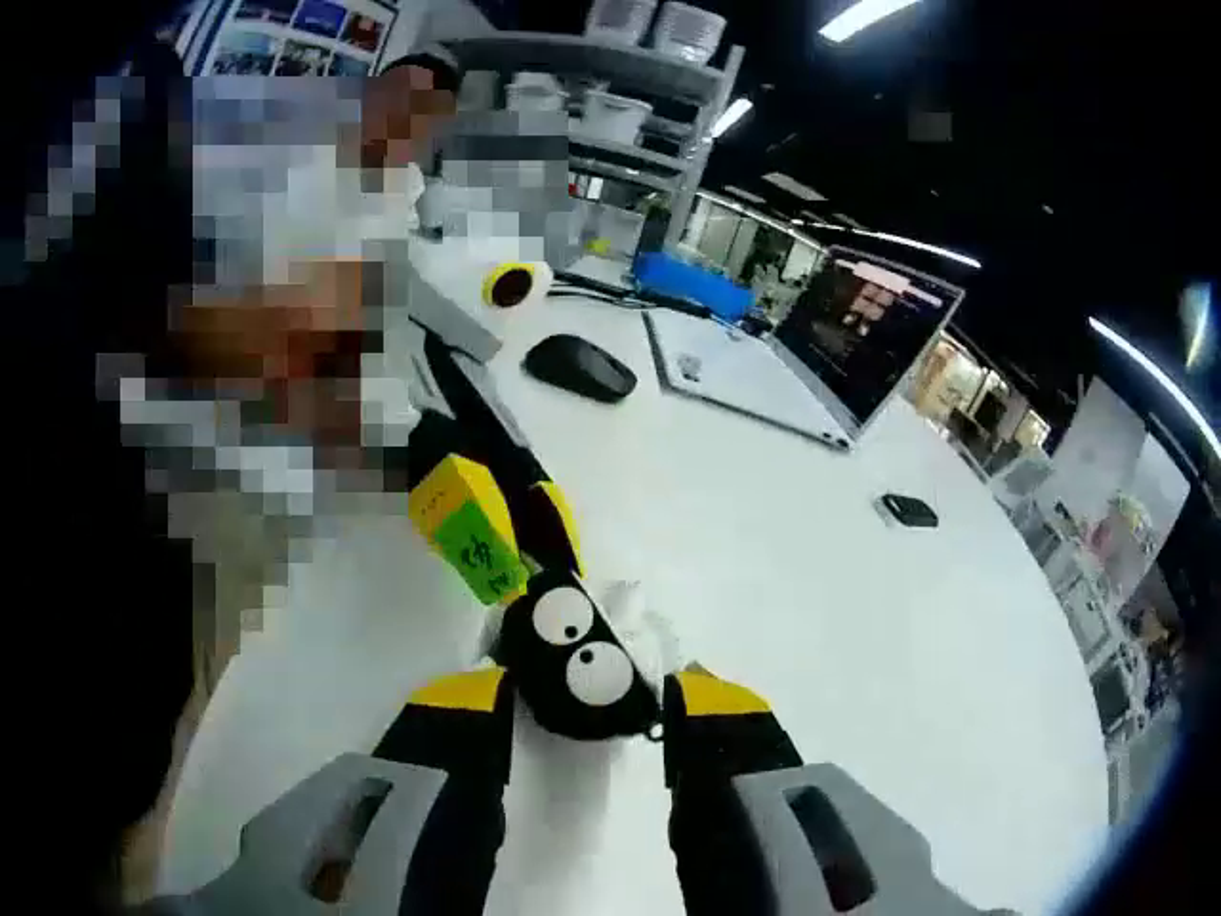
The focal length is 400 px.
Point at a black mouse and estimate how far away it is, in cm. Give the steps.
Location: (561, 361)
Edge pixels: (533, 349), (633, 385)
Span in pixels = sqrt((633 - 533)^2 + (385 - 349)^2) = 106 px
True span: about 9.3 cm
Depth = focal length * true span / span in pixels = 400 * 9.3 / 106 = 35.1 cm
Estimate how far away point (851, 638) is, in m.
0.20
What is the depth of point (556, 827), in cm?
10.1
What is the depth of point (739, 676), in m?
0.17
